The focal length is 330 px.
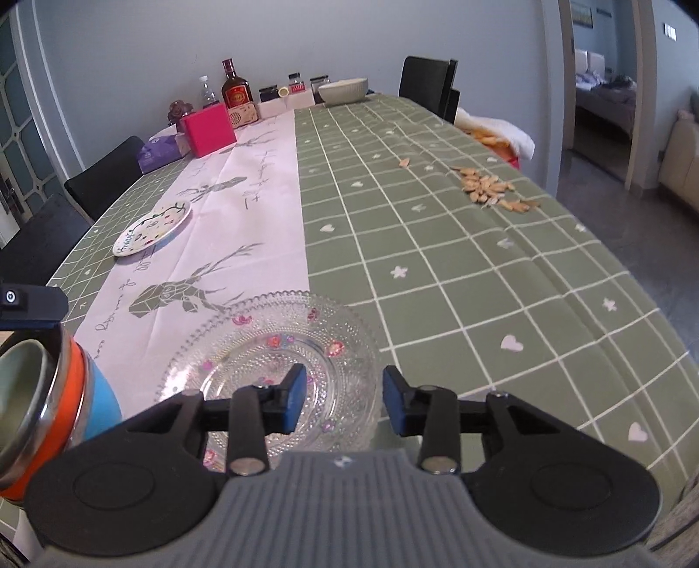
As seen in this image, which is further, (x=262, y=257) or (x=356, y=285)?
(x=262, y=257)

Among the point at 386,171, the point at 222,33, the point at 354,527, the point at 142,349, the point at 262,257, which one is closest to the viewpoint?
the point at 354,527

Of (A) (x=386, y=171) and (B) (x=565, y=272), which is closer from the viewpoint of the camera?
(B) (x=565, y=272)

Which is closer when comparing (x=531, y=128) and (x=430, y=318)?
(x=430, y=318)

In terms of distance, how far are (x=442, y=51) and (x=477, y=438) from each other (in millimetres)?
1270

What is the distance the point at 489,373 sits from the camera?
175mm

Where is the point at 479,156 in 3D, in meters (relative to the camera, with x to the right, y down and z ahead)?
(0.192, -0.196, 0.407)

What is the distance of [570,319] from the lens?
0.611ft

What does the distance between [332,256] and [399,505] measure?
252mm

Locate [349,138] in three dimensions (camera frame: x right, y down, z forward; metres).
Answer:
(0.009, -0.285, 0.554)

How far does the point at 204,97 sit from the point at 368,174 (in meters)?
0.879

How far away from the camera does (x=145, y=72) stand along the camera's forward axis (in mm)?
805

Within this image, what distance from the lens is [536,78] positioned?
979 mm

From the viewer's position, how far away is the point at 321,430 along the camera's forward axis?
153mm

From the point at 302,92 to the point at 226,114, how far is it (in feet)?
1.068

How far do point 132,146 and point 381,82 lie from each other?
880mm

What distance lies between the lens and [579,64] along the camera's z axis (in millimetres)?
2692

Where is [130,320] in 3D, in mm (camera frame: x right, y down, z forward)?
(-216, 27, 280)

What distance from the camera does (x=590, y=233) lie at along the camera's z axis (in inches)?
9.73

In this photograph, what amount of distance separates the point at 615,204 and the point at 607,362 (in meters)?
2.114

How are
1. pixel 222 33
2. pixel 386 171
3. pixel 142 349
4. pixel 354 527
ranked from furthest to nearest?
pixel 222 33
pixel 386 171
pixel 142 349
pixel 354 527

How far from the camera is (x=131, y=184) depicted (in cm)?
77.7

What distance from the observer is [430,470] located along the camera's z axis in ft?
0.180
